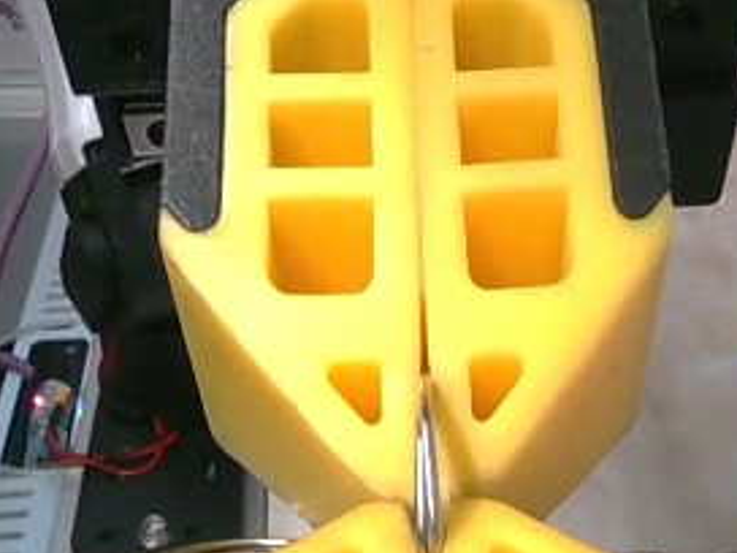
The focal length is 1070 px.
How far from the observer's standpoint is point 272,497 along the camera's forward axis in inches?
19.46

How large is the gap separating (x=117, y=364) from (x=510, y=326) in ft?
1.345

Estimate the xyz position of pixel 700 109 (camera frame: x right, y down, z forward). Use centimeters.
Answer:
(5.0, -2.5, 15.8)

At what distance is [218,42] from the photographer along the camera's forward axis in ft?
0.376

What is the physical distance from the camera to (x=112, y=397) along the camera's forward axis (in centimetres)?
51.2

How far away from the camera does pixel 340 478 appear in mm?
99

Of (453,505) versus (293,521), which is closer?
(453,505)

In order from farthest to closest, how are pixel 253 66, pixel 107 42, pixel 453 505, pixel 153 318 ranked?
pixel 153 318, pixel 107 42, pixel 253 66, pixel 453 505

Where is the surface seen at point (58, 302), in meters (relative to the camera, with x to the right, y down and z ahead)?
(-0.166, 0.013, 0.589)

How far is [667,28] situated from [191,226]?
8.3 centimetres

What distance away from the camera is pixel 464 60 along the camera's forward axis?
0.389 feet

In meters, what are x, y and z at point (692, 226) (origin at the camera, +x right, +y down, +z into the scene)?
(0.202, -0.031, 0.656)

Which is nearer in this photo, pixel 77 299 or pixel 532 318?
pixel 532 318

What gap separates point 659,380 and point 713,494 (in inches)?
2.84

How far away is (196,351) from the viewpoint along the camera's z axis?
0.368 feet

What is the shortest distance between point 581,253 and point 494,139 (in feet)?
0.056

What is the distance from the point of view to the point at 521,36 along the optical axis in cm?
11.7

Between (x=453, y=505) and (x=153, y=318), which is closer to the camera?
(x=453, y=505)

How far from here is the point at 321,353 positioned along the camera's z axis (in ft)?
0.328

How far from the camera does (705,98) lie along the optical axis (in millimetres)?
157

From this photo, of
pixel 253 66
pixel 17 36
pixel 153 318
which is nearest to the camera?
pixel 253 66

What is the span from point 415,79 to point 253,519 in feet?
1.289

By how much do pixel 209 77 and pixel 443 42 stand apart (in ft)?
0.082
